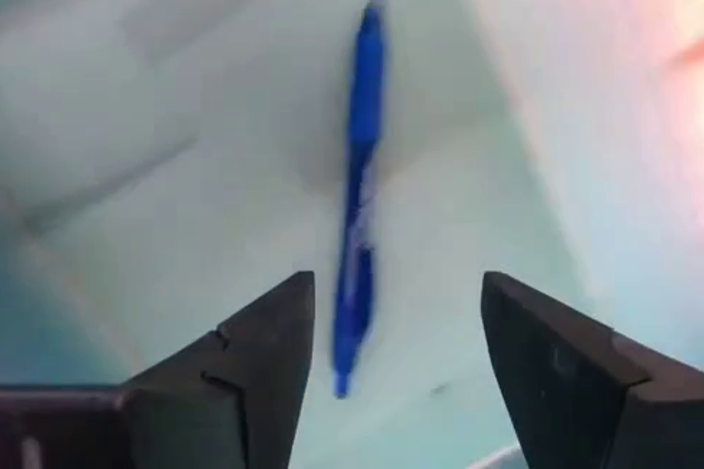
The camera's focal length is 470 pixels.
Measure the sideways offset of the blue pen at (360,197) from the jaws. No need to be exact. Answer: left by 1 centimeter
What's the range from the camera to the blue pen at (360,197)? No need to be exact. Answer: 17 centimeters
